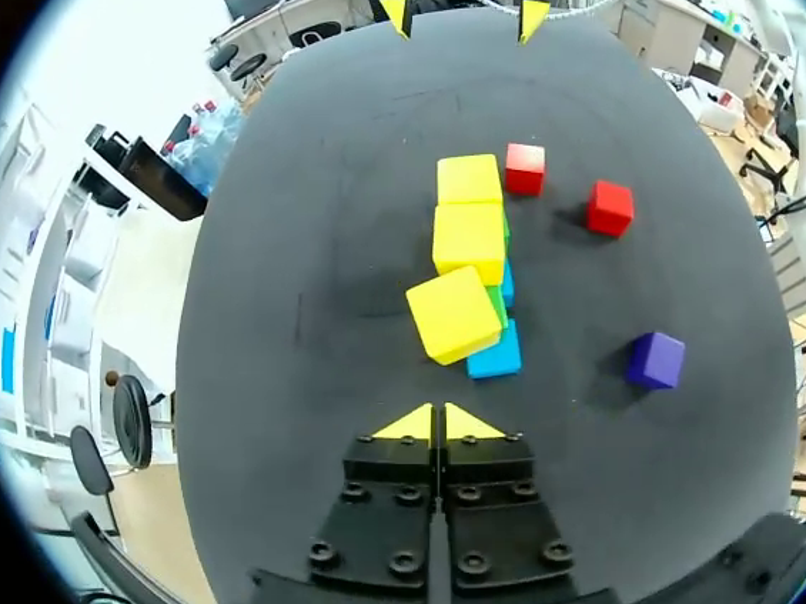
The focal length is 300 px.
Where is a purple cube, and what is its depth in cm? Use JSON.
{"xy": [656, 361], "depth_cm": 14.9}
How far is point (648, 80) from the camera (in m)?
0.281
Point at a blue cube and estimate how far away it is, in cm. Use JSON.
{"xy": [501, 359], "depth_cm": 16.7}
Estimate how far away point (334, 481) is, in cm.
18.1
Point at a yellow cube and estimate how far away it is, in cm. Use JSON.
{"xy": [454, 314], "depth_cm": 11.9}
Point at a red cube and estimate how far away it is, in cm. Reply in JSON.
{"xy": [524, 157], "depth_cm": 21.4}
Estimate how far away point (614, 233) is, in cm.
20.7
